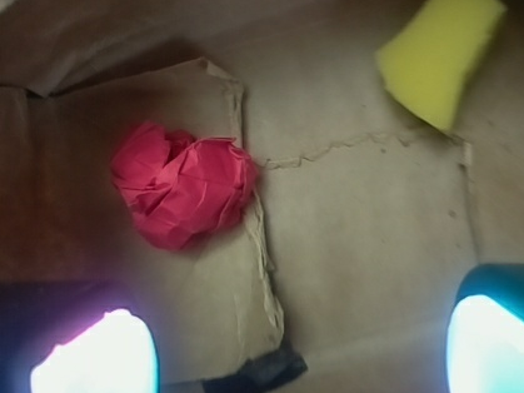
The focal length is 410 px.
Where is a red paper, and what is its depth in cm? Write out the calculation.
Location: (184, 187)
Edges: (112, 176), (246, 204)
Span in pixels = √((246 - 112)² + (204 - 176)²) = 137 px
Real span ≈ 6.0 cm
Distance from the camera = focal length · real span / span in pixels = 410 · 6.0 / 137 = 18.0 cm
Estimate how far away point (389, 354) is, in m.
0.200
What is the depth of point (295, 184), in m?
0.213
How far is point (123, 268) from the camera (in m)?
0.210
